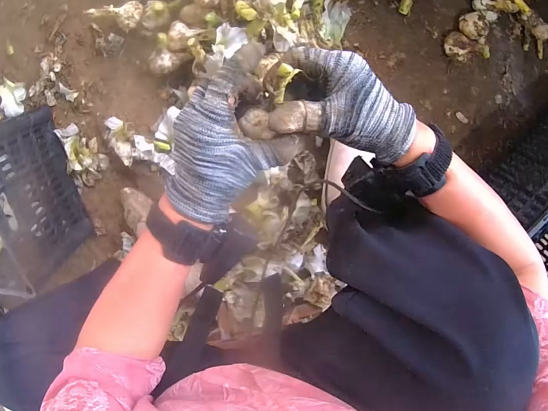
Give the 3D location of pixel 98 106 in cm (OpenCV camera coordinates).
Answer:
(-30.8, -17.5, 46.5)

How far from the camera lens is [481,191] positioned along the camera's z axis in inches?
9.13

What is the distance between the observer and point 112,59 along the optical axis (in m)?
0.432

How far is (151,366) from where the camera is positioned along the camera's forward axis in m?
0.263

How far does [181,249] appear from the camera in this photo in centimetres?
24.6

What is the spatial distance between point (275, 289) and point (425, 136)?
47.6 cm

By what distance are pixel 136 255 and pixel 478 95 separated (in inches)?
23.22

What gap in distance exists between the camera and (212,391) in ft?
0.808

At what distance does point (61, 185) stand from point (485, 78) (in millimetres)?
821

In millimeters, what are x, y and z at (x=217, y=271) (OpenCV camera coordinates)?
(-105, 126, 574)

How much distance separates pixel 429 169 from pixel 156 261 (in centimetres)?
23.9

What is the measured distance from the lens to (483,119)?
0.475m

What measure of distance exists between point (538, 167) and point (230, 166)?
533 mm

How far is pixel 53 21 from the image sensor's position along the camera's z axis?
1.264 ft

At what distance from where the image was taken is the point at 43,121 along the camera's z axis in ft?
1.460

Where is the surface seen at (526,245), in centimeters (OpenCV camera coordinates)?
(24.2, 4.0, 22.3)

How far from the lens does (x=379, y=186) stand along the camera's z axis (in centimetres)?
27.2
